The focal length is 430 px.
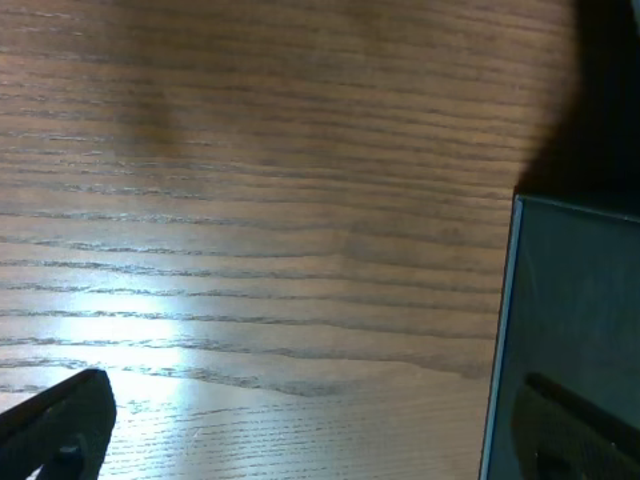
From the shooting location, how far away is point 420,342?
0.21 m

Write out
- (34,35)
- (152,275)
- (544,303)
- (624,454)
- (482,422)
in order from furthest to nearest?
(482,422), (544,303), (152,275), (34,35), (624,454)

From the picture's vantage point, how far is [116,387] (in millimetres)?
179

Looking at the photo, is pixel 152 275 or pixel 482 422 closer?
pixel 152 275

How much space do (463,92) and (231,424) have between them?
0.590 feet

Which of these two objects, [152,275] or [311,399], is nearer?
[152,275]

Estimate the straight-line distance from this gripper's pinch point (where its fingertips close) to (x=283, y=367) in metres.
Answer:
0.10

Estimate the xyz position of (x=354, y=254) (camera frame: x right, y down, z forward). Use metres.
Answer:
(0.015, 0.006, 0.191)

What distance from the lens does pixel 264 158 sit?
0.17m

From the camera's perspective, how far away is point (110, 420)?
9.5cm

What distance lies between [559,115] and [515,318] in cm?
9.7

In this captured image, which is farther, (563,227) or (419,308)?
(419,308)

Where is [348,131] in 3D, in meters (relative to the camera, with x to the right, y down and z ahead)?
(0.012, -0.044, 0.177)

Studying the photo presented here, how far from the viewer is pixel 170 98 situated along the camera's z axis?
156mm

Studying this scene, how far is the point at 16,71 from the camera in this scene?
142 mm

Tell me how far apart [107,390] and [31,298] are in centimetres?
9.4

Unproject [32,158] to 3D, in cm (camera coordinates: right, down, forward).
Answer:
(-10.2, -2.9, 15.0)

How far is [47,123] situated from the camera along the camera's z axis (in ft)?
0.49

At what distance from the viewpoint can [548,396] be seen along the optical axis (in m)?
0.08

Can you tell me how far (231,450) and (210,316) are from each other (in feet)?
0.23

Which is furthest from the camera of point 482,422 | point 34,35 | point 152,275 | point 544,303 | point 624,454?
point 482,422

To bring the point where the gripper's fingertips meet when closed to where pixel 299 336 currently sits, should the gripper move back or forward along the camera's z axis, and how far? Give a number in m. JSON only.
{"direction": "forward", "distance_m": 0.100}

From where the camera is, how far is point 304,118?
0.17 meters

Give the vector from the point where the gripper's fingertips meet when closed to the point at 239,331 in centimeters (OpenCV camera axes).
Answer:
(-3.2, 0.6, 9.2)

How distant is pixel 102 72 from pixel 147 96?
0.054 ft

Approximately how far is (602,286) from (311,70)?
138 millimetres

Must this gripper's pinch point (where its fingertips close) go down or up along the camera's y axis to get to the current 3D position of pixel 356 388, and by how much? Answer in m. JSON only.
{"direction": "down", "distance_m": 0.038}
